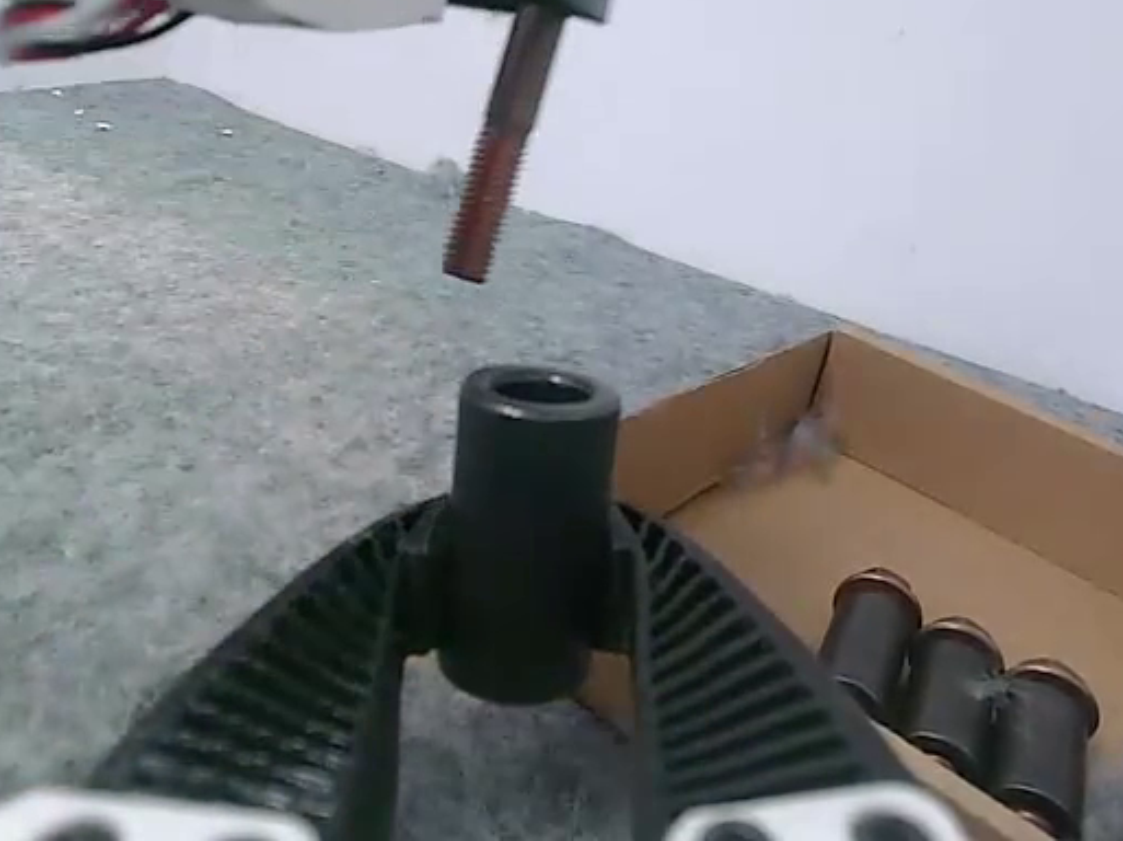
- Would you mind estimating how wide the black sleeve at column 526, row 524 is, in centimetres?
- About 1.9 cm across.
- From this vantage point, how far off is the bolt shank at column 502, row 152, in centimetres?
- About 16.4 cm.
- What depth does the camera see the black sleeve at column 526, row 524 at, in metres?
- Depth: 0.109 m.
